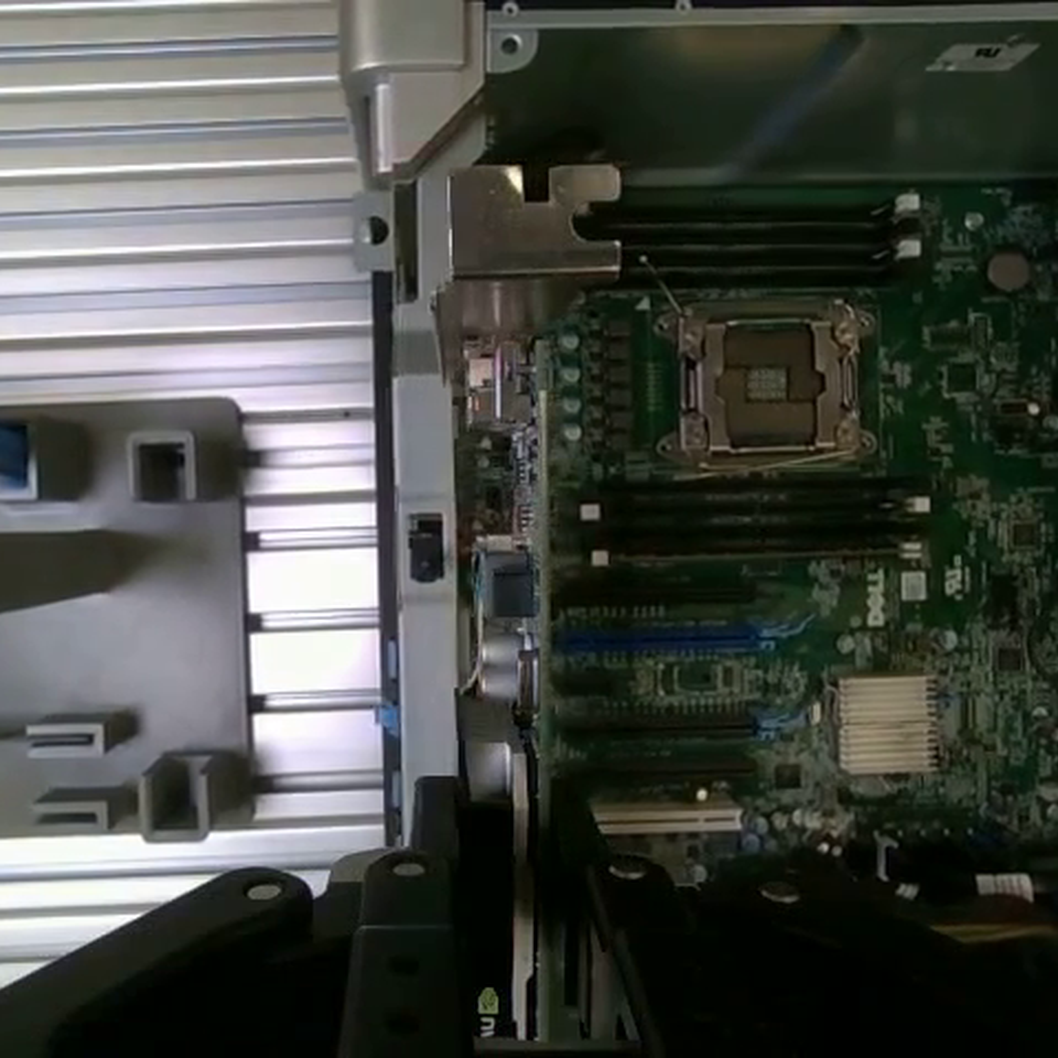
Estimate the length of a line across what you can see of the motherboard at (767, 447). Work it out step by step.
Actual size ≈ 30.4 cm
Edge pixels: (755, 191), (787, 850)
Size in the image = √((787 - 755)² + (850 - 191)²) = 660 px
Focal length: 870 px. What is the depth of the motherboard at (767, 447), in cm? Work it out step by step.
Depth = focal length · actual size / size in the image = 870 · 30.4 / 660 = 40.1 cm
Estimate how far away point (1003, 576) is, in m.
0.399
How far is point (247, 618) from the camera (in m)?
0.420
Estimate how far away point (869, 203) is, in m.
0.395
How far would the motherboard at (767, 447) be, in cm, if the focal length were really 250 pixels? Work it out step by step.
Depth = focal length · actual size / size in the image = 250 · 30.4 / 660 = 11.5 cm
